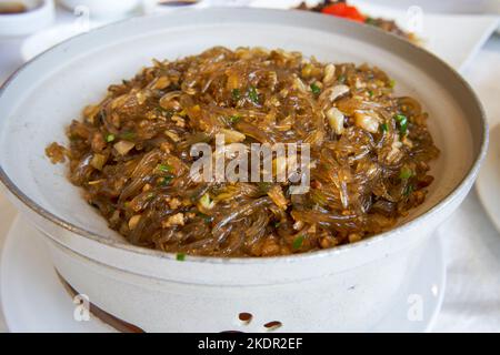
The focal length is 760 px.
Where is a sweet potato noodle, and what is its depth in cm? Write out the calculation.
Location: (250, 110)
Opposite edges: (50, 156), (437, 150)
Apparent size = √((437 - 50)² + (156 - 150)²) = 387 px
Actual size ≈ 18.0 cm
Depth = focal length × actual size / apparent size = 760 × 18.0 / 387 = 35.3 cm
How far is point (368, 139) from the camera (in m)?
0.357
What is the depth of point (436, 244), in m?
0.395
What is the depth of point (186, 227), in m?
0.326
